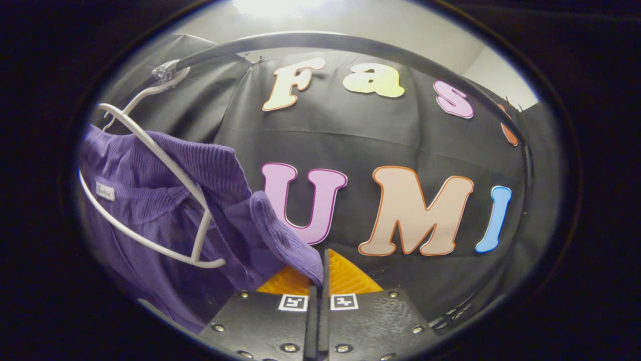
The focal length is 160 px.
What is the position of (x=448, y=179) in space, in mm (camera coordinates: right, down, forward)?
(368, -17, 358)

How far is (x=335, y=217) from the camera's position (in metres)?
0.440

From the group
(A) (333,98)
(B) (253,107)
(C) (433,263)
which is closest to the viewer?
(C) (433,263)

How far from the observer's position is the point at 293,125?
0.528 m

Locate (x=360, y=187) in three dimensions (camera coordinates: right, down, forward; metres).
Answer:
(0.106, 0.009, 0.427)

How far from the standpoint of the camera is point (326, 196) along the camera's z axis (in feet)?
1.481

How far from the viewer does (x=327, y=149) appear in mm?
472

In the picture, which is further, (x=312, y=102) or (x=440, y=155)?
(x=312, y=102)

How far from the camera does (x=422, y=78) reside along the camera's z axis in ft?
1.527

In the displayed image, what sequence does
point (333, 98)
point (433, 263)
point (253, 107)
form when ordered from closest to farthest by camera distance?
point (433, 263) < point (333, 98) < point (253, 107)

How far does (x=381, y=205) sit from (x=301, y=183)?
0.243m

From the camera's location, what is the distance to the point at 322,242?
0.446 metres

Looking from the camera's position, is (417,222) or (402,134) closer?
(417,222)

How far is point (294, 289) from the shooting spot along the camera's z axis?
7.5cm

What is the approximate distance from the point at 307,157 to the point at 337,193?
159 millimetres

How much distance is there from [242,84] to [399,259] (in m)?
1.190

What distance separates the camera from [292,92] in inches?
22.76

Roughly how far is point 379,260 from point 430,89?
0.775 metres

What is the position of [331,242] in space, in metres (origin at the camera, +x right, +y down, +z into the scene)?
(0.027, 0.190, 0.438)

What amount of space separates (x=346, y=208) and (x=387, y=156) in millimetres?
205

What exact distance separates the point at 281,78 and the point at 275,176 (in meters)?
0.586

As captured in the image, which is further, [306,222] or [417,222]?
[306,222]

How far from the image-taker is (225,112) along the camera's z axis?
2.026ft
